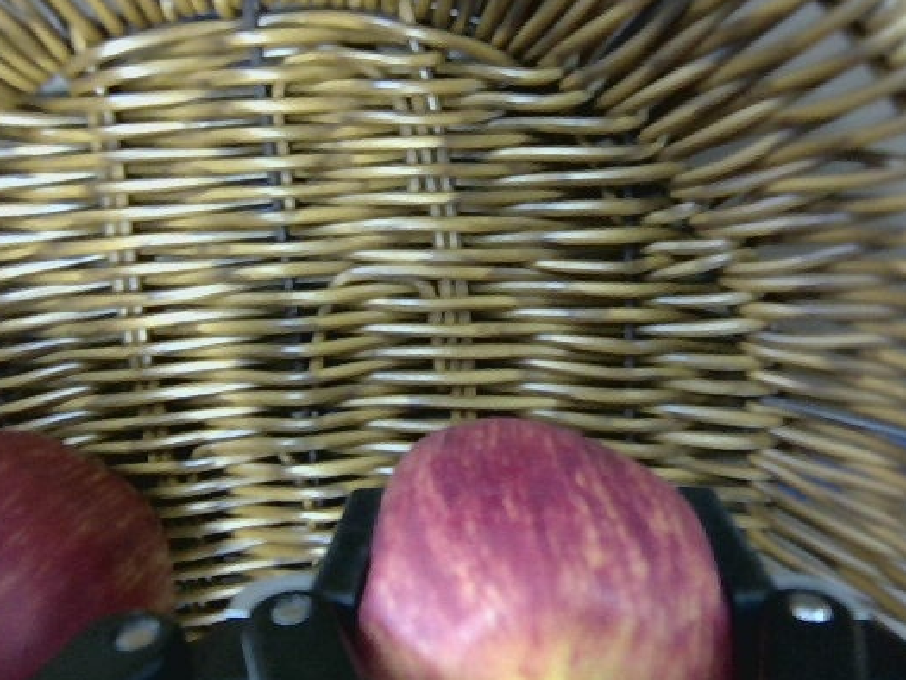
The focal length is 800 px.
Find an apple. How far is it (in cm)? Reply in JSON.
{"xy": [537, 560], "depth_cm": 10.4}
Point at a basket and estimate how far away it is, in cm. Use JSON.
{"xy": [306, 163], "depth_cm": 15.0}
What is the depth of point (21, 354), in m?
0.16
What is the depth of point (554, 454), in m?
0.12
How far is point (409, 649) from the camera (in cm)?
10.4
